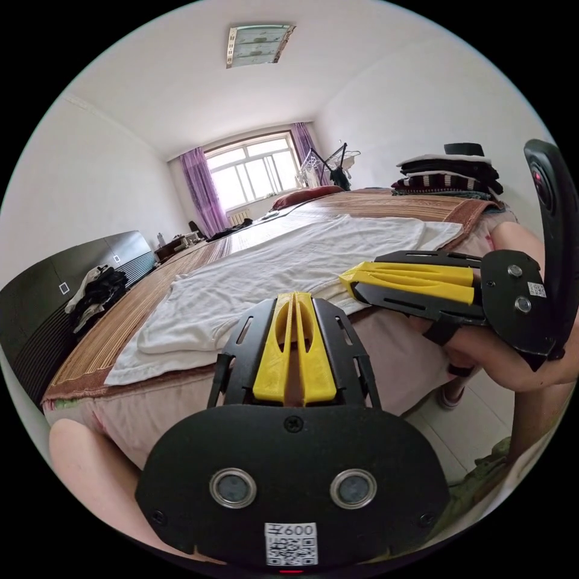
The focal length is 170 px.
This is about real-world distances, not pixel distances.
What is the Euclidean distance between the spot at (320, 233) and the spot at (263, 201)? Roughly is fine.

179 inches

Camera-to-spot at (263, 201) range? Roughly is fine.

167 inches

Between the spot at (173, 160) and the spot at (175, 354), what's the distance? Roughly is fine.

211 inches

